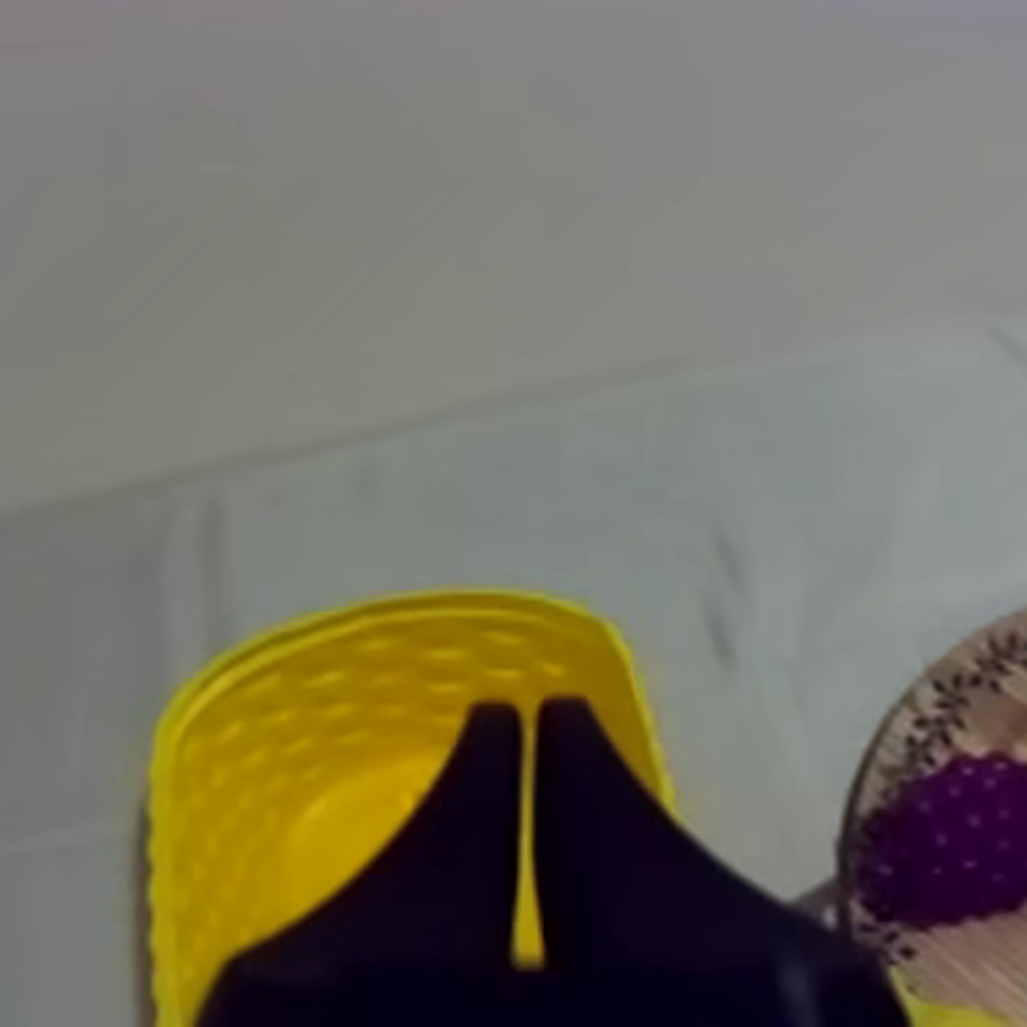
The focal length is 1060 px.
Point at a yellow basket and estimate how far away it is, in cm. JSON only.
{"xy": [304, 736], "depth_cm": 46.9}
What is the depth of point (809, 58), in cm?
52.8
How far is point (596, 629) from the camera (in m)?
0.42
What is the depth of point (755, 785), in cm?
48.1
